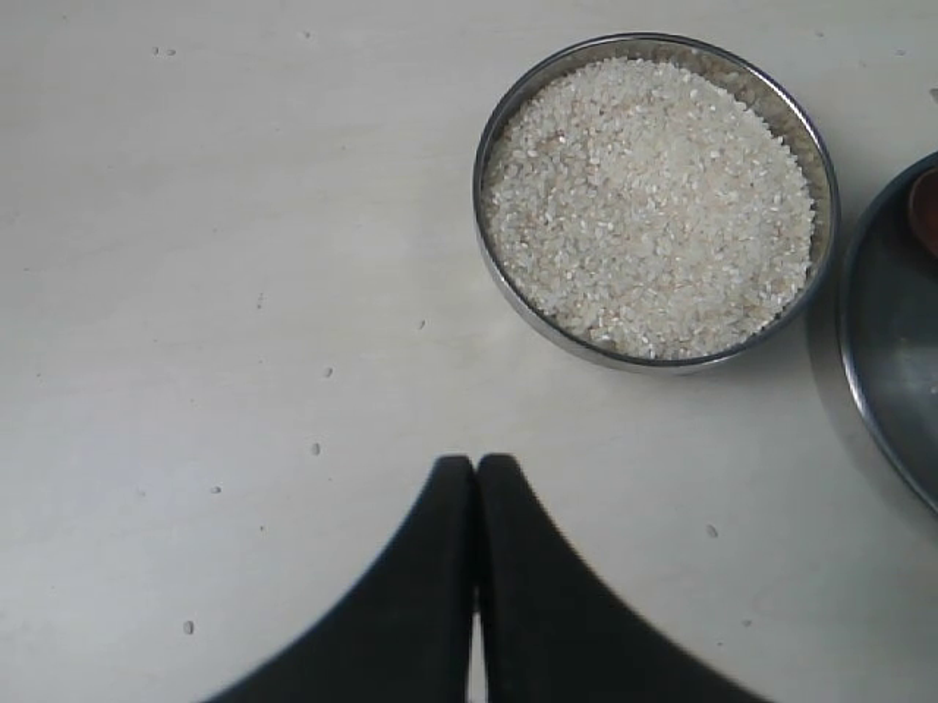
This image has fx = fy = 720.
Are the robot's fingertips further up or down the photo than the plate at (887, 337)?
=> down
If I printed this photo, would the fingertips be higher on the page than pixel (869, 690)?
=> yes
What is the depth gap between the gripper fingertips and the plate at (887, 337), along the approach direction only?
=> about 7.7 in
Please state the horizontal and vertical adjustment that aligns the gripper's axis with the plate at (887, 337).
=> 7.2 in right, then 1.9 in down
